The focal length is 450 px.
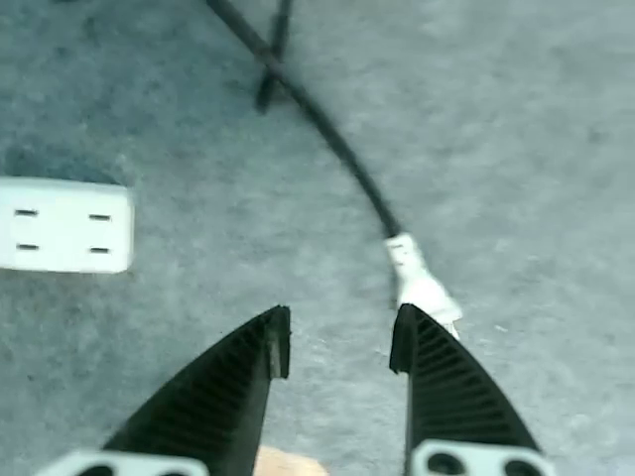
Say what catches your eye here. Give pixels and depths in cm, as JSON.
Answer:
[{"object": "white plug", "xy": [421, 280], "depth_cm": 18.0}, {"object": "grey tabletop", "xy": [536, 119], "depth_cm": 16.7}]

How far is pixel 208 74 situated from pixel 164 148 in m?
0.031

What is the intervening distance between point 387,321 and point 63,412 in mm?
141

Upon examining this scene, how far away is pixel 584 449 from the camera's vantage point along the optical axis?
210 millimetres

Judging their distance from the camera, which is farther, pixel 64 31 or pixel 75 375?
pixel 75 375

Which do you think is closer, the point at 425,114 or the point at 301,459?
the point at 425,114

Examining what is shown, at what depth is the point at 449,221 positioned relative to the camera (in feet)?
0.577

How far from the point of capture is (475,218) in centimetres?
17.6

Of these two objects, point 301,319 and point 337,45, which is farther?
point 301,319

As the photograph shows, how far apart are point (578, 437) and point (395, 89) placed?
0.588 ft

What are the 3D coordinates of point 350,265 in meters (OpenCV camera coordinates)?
(0.009, 0.011, 0.178)

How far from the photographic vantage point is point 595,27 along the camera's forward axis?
161 mm

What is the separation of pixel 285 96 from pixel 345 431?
0.144 metres

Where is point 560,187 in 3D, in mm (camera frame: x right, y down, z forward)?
(90, -20, 174)

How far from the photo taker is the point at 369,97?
0.162 meters

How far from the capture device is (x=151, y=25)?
152 mm

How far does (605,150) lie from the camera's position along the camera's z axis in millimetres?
172

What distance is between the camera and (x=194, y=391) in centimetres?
9.1
